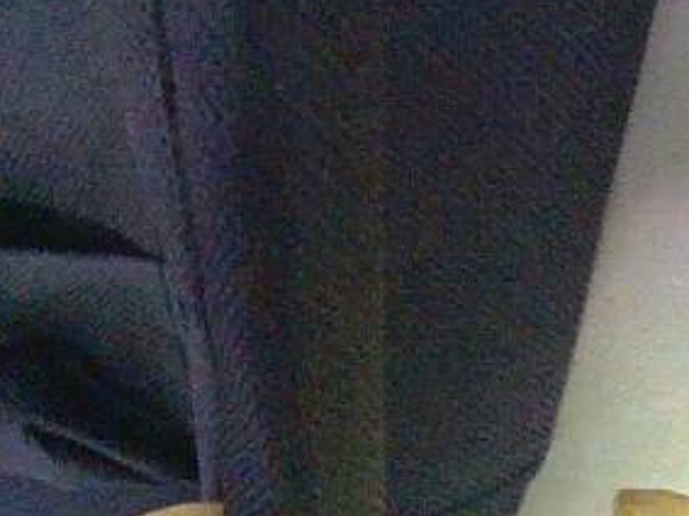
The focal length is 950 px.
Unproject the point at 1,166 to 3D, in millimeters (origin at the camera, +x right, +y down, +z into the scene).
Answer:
(-53, -15, 151)

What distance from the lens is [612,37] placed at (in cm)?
10.2

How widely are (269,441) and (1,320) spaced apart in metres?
0.100

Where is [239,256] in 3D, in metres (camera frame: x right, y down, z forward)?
(-0.008, 0.000, 0.073)

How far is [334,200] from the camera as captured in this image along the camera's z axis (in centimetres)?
7.3

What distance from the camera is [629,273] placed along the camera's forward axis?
4.88 inches

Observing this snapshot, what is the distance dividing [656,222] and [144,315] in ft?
0.249

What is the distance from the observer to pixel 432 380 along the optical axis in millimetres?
107

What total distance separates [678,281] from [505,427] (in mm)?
29

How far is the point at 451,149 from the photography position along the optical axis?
0.316 feet

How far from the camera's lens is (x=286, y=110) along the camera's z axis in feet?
0.226

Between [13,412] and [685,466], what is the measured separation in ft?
0.346

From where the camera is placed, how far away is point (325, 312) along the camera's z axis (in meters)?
0.075

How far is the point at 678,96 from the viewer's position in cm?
11.4

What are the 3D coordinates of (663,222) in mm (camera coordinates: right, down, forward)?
(41, -5, 119)

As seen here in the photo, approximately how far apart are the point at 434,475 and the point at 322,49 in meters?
0.062

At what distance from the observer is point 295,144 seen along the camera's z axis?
2.76 inches

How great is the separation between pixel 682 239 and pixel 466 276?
3.3 centimetres
